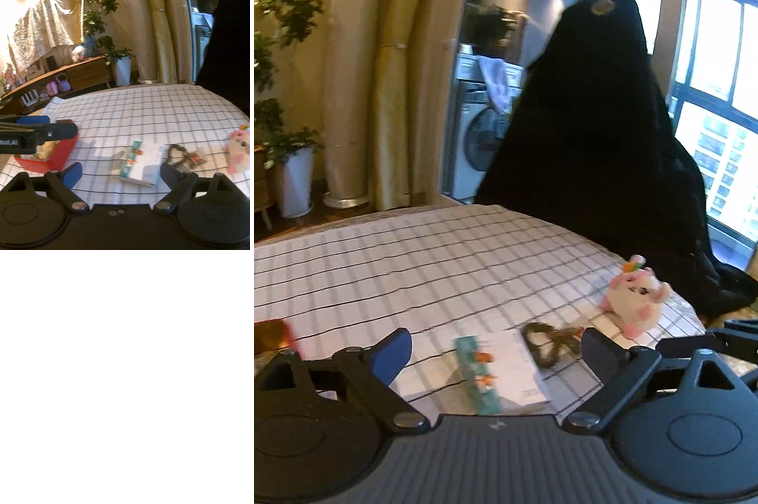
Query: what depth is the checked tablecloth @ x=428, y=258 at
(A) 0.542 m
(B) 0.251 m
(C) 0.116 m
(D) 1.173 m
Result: A
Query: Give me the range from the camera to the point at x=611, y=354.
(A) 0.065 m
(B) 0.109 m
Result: B
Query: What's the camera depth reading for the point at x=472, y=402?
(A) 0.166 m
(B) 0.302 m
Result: B
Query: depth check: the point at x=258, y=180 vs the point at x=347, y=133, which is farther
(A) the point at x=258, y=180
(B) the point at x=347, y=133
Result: B
